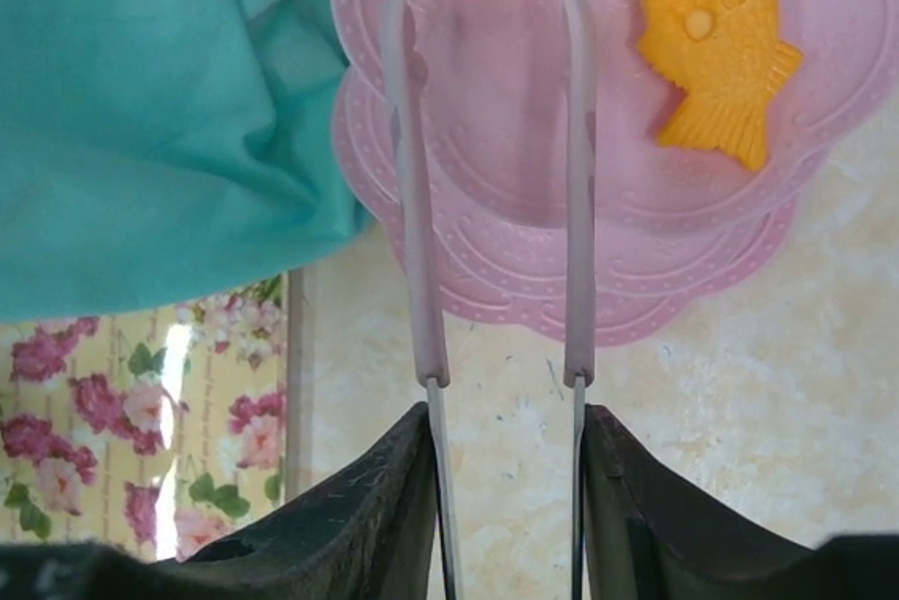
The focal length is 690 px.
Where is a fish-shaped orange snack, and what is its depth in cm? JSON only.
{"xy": [711, 45], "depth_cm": 17.0}
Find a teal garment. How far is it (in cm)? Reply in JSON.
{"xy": [103, 70], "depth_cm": 29.0}
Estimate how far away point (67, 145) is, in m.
0.261
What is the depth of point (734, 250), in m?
0.369
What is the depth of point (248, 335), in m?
0.396
